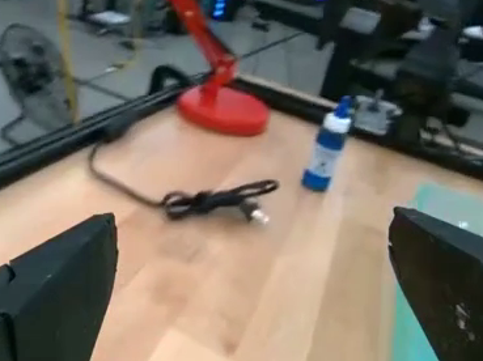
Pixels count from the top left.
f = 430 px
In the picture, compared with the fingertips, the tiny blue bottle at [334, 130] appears higher.
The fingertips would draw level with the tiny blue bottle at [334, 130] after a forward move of 38.9 cm.
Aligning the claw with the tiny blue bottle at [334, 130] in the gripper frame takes 13.6 cm right and 10.0 cm down.
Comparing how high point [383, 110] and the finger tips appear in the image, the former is higher.
